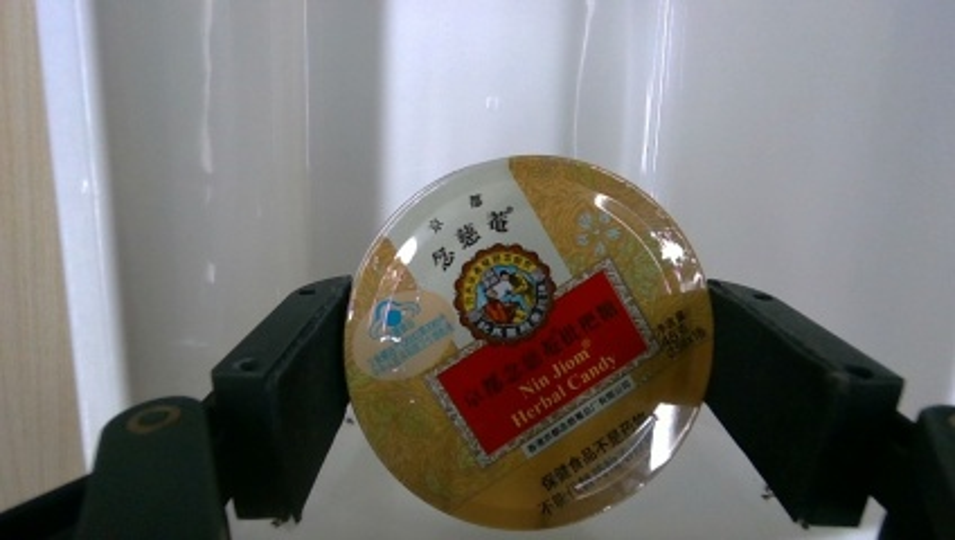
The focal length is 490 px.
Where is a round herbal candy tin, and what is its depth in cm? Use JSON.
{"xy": [528, 327], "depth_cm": 8.3}
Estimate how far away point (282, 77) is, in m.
0.192
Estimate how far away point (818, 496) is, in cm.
6.9
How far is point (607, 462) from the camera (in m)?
0.085
